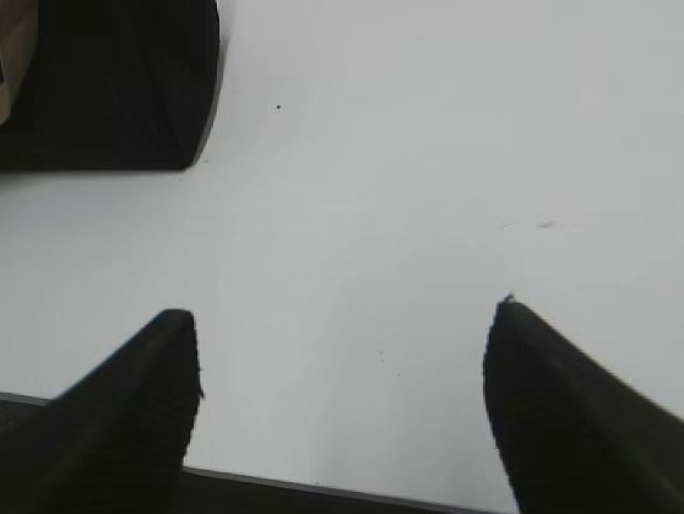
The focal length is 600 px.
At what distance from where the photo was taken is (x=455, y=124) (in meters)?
0.43

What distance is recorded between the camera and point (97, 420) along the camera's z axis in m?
0.08

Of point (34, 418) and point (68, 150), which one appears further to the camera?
point (68, 150)

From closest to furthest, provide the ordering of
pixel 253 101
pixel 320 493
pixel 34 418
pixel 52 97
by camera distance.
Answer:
pixel 34 418 < pixel 320 493 < pixel 52 97 < pixel 253 101

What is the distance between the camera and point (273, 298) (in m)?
0.37

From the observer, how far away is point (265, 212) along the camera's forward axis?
0.40 m

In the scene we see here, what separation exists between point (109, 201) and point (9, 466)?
35.9cm

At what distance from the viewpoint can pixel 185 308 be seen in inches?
14.32

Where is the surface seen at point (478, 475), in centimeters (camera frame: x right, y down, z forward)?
(7.0, 11.1, 31.3)

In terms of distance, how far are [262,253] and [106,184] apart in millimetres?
124

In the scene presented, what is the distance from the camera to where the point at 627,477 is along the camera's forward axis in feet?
0.22

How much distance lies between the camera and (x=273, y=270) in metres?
0.38

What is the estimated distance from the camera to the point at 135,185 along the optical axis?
411 mm

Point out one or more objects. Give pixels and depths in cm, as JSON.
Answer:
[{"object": "bag", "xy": [115, 68], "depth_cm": 36.0}]

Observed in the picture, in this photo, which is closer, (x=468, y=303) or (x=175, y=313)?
(x=175, y=313)

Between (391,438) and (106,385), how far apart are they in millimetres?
253

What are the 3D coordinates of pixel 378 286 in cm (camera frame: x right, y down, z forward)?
(2.2, 1.8, 36.8)

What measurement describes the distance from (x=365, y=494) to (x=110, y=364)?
24.2cm
